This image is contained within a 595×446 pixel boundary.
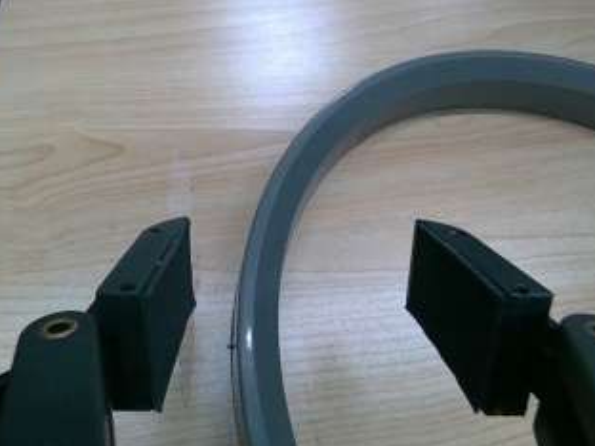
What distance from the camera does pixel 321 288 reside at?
0.467ft

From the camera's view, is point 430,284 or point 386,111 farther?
point 386,111

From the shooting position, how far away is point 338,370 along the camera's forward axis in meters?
0.130

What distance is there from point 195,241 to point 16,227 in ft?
0.199

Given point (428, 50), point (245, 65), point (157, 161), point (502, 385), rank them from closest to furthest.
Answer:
point (502, 385) → point (157, 161) → point (245, 65) → point (428, 50)

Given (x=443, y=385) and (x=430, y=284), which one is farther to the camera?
(x=443, y=385)

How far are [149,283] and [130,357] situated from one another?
0.013 meters

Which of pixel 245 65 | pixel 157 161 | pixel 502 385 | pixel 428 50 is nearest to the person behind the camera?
pixel 502 385

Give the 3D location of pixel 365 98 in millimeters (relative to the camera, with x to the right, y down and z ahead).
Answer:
(26, -49, 166)

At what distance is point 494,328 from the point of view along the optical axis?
2.87 inches

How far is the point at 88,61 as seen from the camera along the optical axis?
0.581 ft

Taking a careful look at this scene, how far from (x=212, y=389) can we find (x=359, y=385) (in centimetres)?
4.5

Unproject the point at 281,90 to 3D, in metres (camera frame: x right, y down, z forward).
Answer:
(-0.008, -0.060, 0.187)

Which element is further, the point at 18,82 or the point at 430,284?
the point at 18,82

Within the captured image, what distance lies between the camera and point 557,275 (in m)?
0.161

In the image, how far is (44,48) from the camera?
177 millimetres

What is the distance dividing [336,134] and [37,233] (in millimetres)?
111

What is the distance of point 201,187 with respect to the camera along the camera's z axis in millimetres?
154

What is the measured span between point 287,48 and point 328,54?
0.021 meters

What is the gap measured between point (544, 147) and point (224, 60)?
15.2cm

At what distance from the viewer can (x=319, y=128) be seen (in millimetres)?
151

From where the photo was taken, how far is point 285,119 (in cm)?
17.9

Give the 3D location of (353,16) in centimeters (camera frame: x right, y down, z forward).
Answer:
(3.0, -11.2, 22.6)
